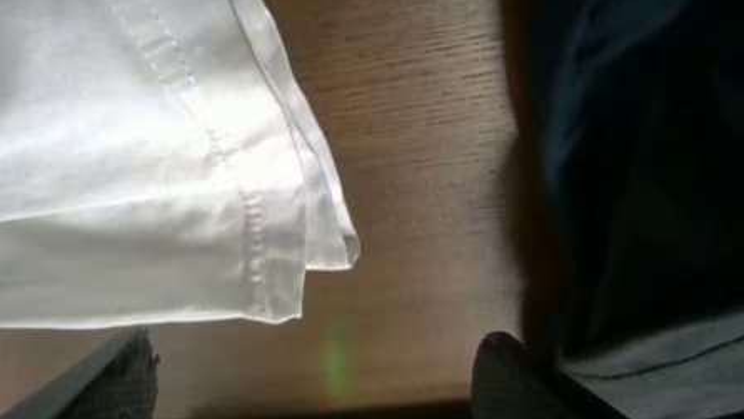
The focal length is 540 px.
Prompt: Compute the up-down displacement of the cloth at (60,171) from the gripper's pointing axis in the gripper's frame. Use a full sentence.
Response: In the gripper's frame, the cloth at (60,171) sits relative to its pointing line, up or down, at 3 mm up.

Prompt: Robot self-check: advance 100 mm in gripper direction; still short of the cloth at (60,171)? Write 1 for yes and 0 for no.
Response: 0

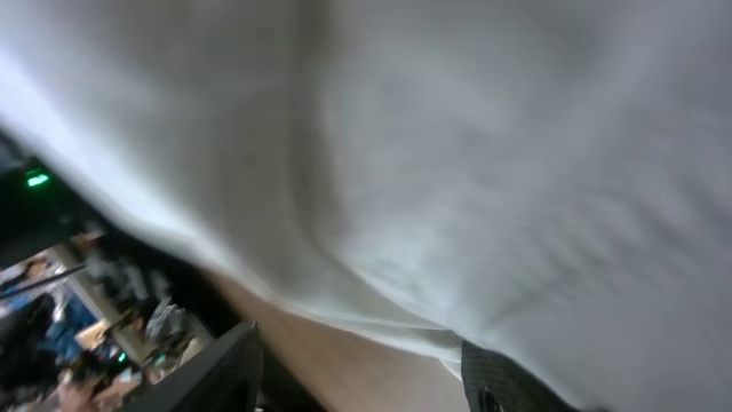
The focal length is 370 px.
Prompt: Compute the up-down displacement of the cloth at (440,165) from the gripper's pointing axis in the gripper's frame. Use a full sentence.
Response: In the gripper's frame, the cloth at (440,165) sits relative to its pointing line, up or down, at 45 mm up.

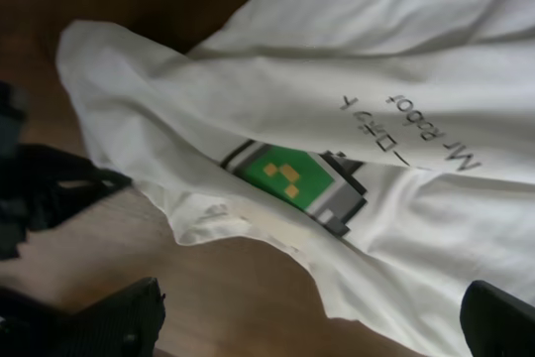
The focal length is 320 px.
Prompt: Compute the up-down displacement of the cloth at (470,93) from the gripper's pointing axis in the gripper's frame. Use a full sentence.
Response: In the gripper's frame, the cloth at (470,93) sits relative to its pointing line, up or down, at 30 mm up.

